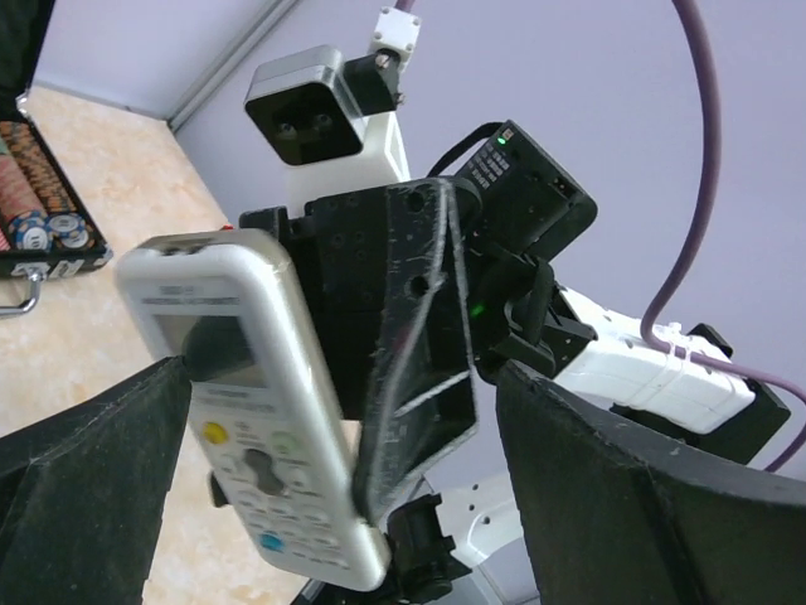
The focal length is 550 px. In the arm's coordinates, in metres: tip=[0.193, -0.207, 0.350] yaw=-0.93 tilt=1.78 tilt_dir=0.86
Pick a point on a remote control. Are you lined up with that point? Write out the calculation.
Remote control: pixel (208, 284)
Where the gripper would land if lowered straight down: (231, 453)
Gap right in the image ≈ -0.045 m
Gap up in the image ≈ -0.008 m, ignoring height (the point only appears above the landing spot because of the viewpoint)
Image right, in the arm's axes = (cos(yaw), sin(yaw)) = (cos(-0.93), sin(-0.93)) = (0.598, -0.802)
Image up, in the arm's axes = (-sin(yaw), cos(yaw)) = (0.802, 0.598)
Move = gap right × image right + gap up × image up = -0.045 × (0.598, -0.802) + (-0.008) × (0.802, 0.598) = (-0.033, 0.031) m
Target = tip + move = (0.193, -0.207) + (-0.033, 0.031) = (0.160, -0.176) m
Length of the move = √((-0.033)² + 0.031²) = 0.045 m
Lined up (within 0.02 m)? 0.045 ≥ 0.02, so no
